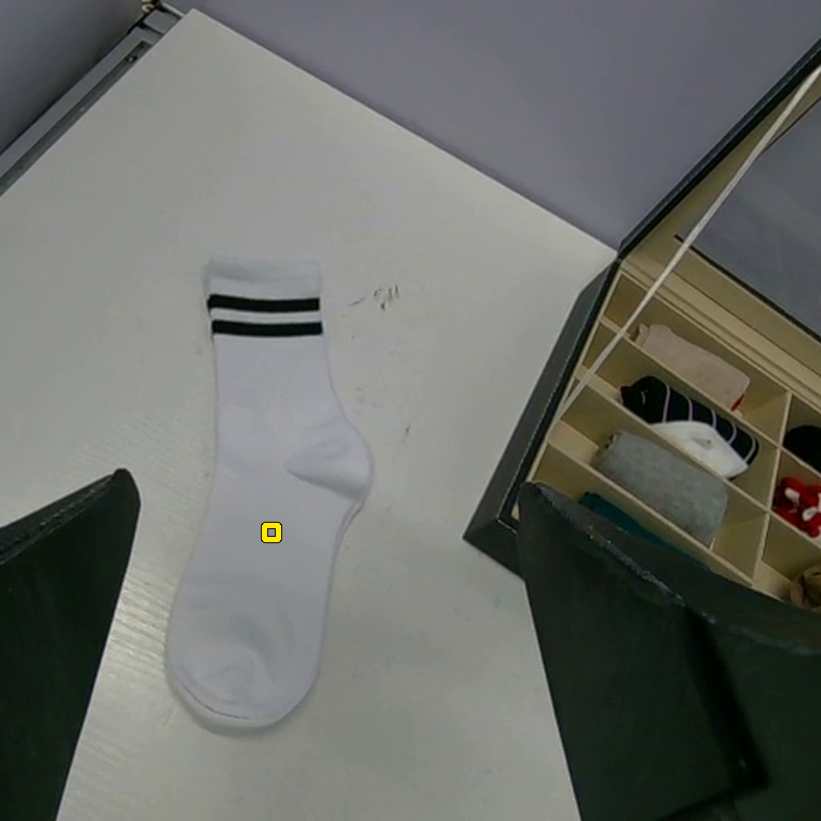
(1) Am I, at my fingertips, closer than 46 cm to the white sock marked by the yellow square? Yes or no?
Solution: yes
